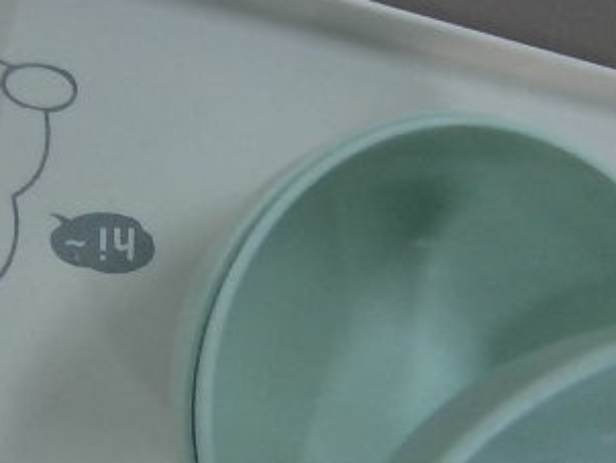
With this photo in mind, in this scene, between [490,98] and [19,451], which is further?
[490,98]

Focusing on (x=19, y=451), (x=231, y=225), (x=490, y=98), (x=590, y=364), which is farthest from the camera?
(x=490, y=98)

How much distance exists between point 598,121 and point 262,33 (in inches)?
4.88

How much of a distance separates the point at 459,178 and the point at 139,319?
95 millimetres

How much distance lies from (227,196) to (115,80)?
45 mm

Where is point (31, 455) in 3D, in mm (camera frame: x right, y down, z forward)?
(-73, 59, 247)

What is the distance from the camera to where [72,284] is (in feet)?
0.82

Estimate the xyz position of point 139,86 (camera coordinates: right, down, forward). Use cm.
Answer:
(-4.5, -3.9, 25.4)

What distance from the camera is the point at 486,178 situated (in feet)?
0.85

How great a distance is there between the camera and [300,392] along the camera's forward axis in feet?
0.85

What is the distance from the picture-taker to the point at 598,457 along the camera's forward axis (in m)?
0.21

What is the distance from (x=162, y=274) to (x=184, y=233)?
1.3 cm

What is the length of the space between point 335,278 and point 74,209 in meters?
0.07

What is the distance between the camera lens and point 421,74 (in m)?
0.29

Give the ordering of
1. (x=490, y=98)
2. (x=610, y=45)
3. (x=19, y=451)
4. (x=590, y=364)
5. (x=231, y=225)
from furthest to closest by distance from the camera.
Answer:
(x=610, y=45) > (x=490, y=98) > (x=231, y=225) > (x=19, y=451) > (x=590, y=364)

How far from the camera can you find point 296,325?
257 millimetres

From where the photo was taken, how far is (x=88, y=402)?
253 millimetres

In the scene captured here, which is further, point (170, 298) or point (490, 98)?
point (490, 98)

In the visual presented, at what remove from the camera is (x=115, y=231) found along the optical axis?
25.3cm

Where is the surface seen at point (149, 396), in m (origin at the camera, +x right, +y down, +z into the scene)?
(-0.044, 0.046, 0.261)

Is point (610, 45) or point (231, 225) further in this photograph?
point (610, 45)

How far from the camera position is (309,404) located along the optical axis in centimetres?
26.0

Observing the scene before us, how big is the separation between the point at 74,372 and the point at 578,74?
184 millimetres
